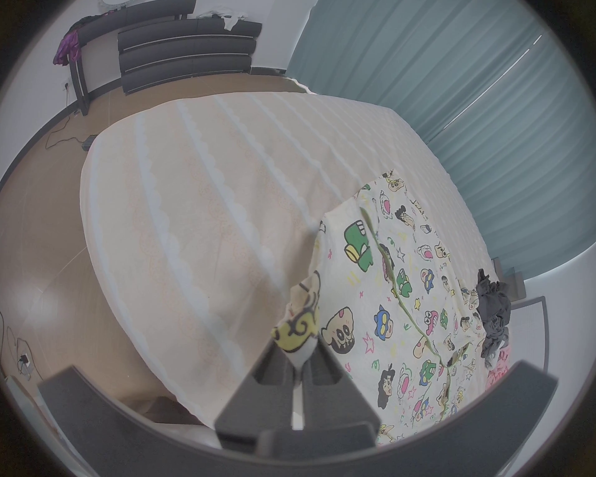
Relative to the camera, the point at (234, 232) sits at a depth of sixteen centimetres.
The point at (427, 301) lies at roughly twenty-four centimetres from the camera.
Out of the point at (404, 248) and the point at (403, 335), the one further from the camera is the point at (404, 248).
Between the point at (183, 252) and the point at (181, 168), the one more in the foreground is the point at (183, 252).
